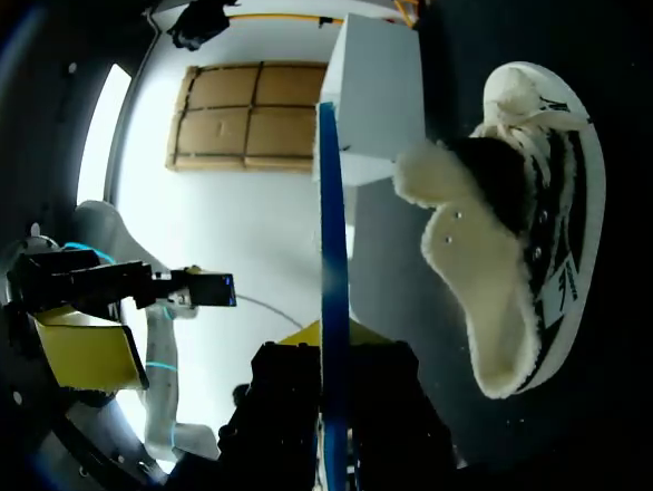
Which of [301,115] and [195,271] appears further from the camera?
[301,115]

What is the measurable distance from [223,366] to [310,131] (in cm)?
175.6

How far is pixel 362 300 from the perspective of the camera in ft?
2.006

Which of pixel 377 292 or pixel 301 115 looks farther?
pixel 301 115

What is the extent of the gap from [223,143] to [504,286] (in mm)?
1554

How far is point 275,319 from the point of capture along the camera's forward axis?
4.896ft

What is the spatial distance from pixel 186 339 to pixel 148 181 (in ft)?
3.962

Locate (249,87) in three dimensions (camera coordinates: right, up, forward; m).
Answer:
(-0.529, 1.038, 1.254)

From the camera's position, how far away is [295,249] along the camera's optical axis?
1.521 meters

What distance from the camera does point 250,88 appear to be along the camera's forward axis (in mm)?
1256

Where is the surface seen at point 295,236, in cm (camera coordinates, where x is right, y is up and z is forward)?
(-19.7, 6.1, 151.1)

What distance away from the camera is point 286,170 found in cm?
137.8

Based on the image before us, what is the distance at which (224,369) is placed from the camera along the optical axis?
59.17 inches

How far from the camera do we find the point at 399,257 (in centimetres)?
41.1

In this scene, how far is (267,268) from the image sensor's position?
4.975 ft

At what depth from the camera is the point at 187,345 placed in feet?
4.741

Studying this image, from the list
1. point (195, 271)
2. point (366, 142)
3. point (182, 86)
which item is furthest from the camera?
point (182, 86)

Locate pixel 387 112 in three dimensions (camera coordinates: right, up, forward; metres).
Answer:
(0.090, 0.201, 0.308)

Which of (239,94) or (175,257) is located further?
(175,257)

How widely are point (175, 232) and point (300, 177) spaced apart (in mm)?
962

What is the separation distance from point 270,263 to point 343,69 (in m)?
1.345

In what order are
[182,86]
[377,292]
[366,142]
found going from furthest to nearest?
[182,86]
[377,292]
[366,142]

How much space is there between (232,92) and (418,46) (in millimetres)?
1413
